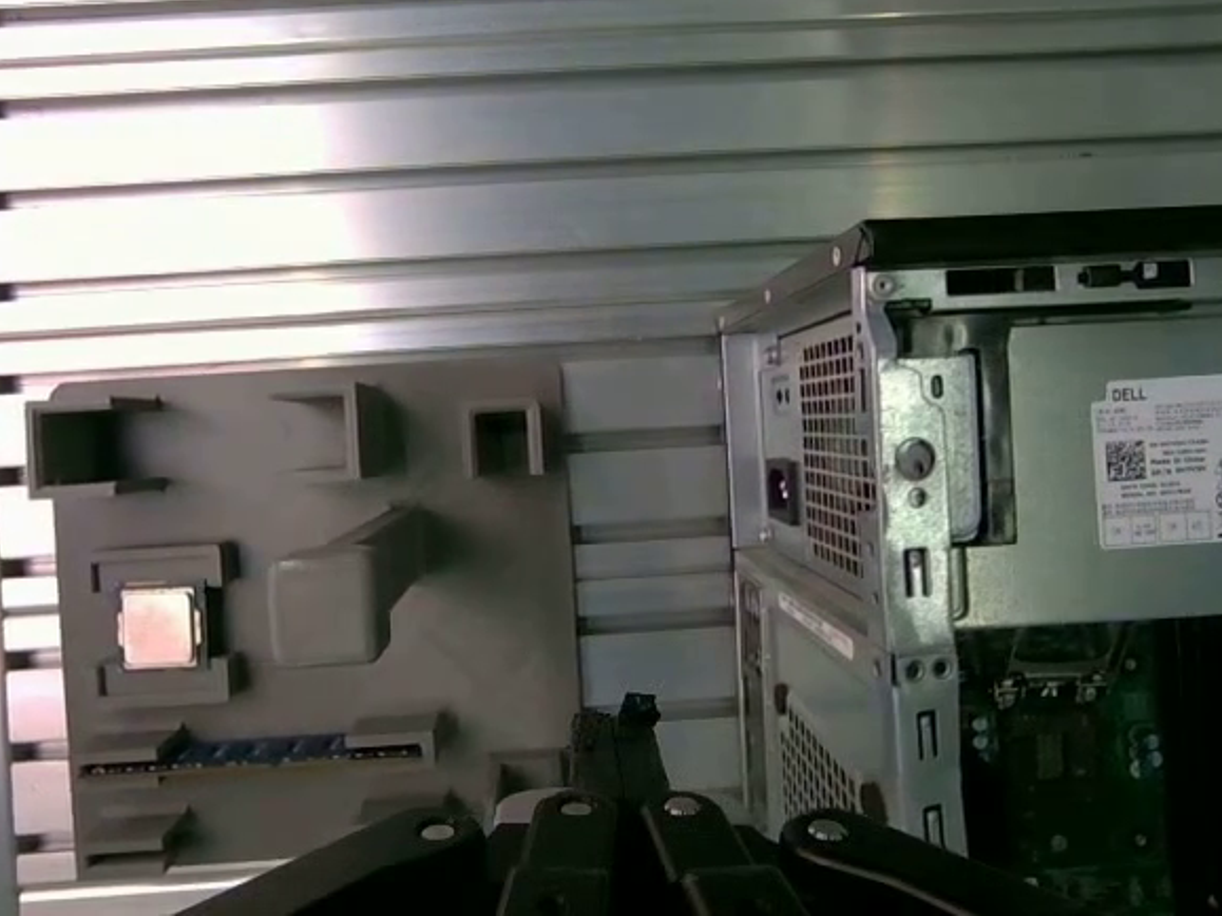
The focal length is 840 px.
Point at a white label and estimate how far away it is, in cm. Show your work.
Pixel: (1161, 461)
Edge pixels: (1163, 379), (1173, 546)
Size in pixels = sqrt((1173 - 1163)^2 + (546 - 379)^2) = 167 px
Physical size: about 4.2 cm
Distance from the camera = focal length * physical size / size in pixels = 840 * 4.2 / 167 = 21.1 cm
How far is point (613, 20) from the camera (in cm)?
36.7
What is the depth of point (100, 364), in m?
0.363
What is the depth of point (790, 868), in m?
0.103
